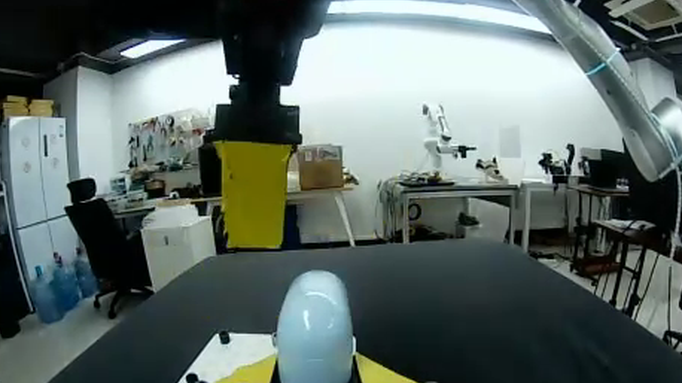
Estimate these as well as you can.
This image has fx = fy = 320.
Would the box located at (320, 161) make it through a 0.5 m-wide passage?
Yes.

